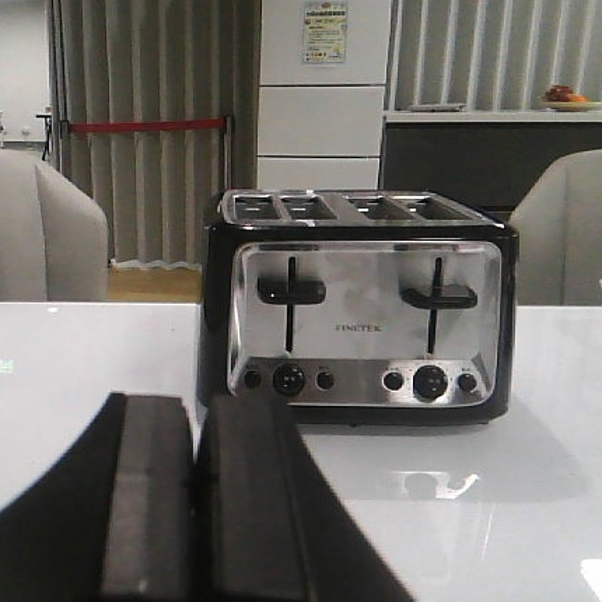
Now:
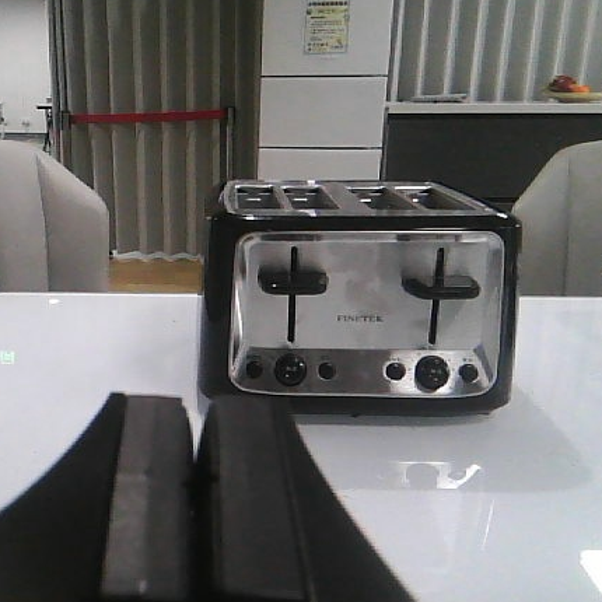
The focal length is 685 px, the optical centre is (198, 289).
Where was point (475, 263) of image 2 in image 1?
[473, 273]
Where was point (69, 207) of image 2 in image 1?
[68, 217]
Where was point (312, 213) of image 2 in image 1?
[311, 223]
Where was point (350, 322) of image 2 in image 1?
[349, 332]
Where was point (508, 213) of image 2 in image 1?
[506, 223]
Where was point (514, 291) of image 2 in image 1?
[512, 301]
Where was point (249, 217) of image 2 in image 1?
[248, 227]
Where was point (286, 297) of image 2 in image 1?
[284, 307]
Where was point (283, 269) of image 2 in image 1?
[281, 279]
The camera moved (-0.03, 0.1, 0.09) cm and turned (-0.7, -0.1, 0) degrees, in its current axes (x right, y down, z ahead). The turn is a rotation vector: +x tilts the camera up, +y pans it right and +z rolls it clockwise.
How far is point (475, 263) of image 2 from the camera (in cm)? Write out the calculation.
Match in image 1: (473, 273)
Lens distortion: small
Corrected for the turn = (473, 273) rotated by (0.7, 0.1, 0) degrees = (474, 265)
Shift in y = 265 − 263 = 2 px, too small to triangulate
Estimated depth ≈ 54.1 cm
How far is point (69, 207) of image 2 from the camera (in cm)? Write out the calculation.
Match in image 1: (68, 217)
Lens distortion: small
Corrected for the turn = (68, 217) rotated by (0.7, 0.1, 0) degrees = (69, 209)
Shift in y = 209 − 207 = 2 px, too small to triangulate
Estimated depth ≈ 160.3 cm
